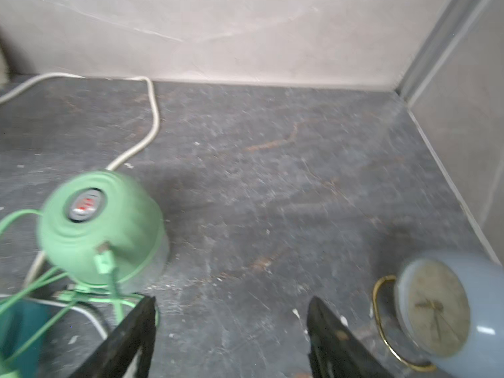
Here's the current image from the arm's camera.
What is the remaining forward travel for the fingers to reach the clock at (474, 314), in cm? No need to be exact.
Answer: 4 cm.
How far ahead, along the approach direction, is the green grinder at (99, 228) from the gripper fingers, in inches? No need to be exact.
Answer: 3 in.
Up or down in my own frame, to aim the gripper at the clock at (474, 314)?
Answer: Down.
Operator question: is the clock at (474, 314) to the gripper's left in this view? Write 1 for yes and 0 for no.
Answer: 0
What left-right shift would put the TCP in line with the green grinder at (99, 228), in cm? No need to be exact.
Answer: Left 10 cm.
